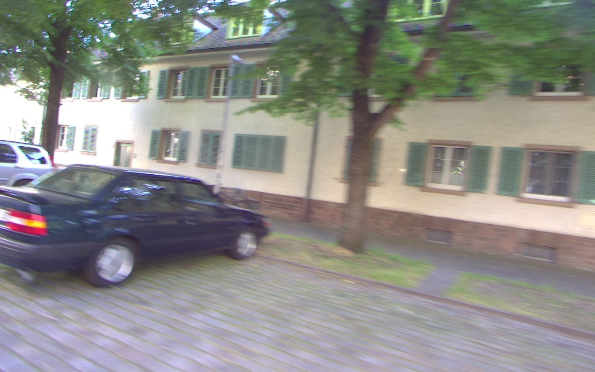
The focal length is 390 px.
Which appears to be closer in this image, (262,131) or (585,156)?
(585,156)

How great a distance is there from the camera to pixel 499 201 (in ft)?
38.2

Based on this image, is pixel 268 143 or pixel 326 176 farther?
pixel 268 143

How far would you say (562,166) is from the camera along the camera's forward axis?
37.0ft

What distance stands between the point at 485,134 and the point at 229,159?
9515 mm

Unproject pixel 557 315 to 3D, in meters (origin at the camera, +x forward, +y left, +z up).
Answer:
(5.80, -3.78, -1.81)

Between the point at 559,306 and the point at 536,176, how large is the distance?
6.27m

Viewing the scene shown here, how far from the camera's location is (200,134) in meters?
17.1

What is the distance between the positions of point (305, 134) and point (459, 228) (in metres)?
6.15

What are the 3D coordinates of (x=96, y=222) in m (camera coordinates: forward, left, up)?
(4.37, 2.30, -0.41)

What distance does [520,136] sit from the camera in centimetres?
1149

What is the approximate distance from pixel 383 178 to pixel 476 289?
678 cm

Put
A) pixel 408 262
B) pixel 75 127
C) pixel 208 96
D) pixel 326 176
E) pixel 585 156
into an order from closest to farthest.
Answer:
pixel 408 262
pixel 585 156
pixel 326 176
pixel 208 96
pixel 75 127

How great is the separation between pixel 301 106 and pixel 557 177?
7.92 m

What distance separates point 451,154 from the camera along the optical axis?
1247cm

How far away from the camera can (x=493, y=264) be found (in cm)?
959

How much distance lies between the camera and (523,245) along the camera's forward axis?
11377 millimetres

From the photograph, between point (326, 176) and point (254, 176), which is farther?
point (254, 176)

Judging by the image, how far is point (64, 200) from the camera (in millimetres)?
4213

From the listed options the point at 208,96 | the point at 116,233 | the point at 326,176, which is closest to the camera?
the point at 116,233

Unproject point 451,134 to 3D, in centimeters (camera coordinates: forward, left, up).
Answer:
(1235, -474, 154)

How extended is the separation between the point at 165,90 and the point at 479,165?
543 inches

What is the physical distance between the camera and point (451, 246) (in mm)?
12065
